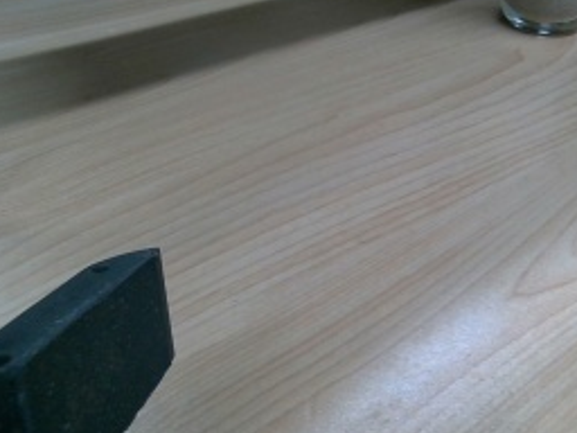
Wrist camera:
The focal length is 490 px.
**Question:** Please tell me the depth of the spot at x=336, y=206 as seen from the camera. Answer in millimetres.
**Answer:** 240 millimetres

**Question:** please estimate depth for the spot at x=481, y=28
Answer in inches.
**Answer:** 16.2 inches

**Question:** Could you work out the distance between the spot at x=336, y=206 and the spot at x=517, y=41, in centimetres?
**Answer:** 26.0 centimetres

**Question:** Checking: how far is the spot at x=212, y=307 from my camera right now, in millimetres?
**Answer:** 197 millimetres

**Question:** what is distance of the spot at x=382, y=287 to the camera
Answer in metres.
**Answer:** 0.198 metres

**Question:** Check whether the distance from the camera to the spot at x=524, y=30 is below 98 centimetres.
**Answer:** yes

